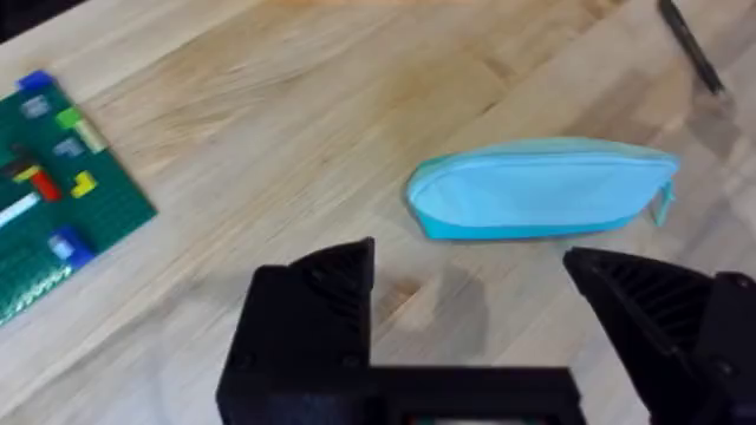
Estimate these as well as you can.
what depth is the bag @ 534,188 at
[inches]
13.4 in
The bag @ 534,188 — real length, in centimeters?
22.9 cm
